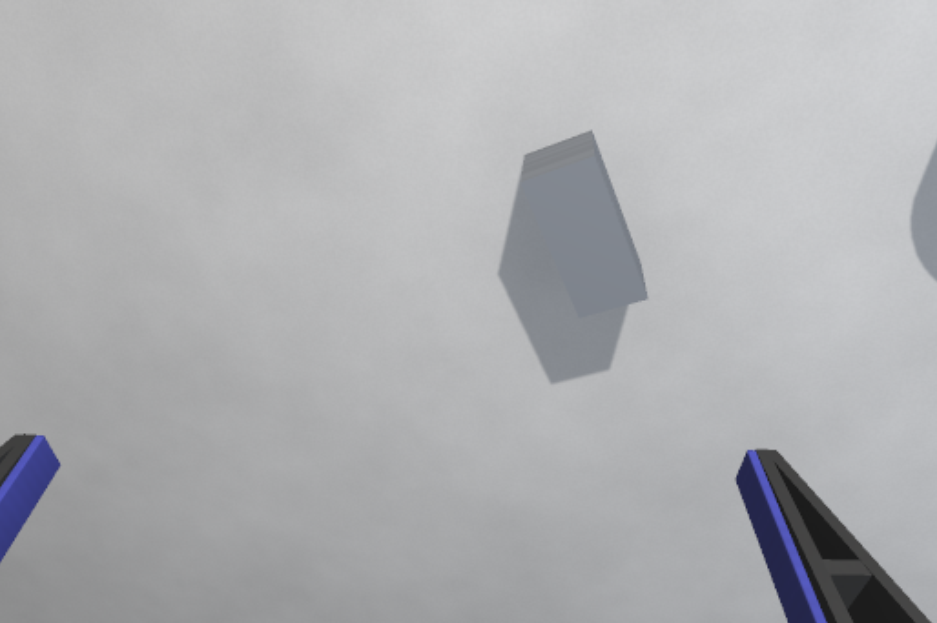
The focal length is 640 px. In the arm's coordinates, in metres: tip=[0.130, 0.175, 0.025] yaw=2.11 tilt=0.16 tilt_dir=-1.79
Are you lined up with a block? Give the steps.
Block: pixel (584, 224)
Going straight down, the gripper lands at: (474, 196)
Error right in the picture ≈ 0.028 m
Error up in the picture ≈ 0.003 m
Picture right, in the arm's axes = (cos(yaw), sin(yaw)) = (cos(2.11), sin(2.11)) = (-0.513, 0.858)
Picture up, in the arm's axes = (-sin(yaw), cos(yaw)) = (-0.858, -0.513)
Move = error right × picture right + error up × picture up = 0.028 × (-0.513, 0.858) + 0.003 × (-0.858, -0.513) = (-0.017, 0.022) m
Target = tip + move = (0.130, 0.175) + (-0.017, 0.022) = (0.113, 0.197) m
Length of the move = √((-0.017)² + 0.022²) = 0.028 m
Lined up (within 0.02 m)? 0.028 ≥ 0.02, so no
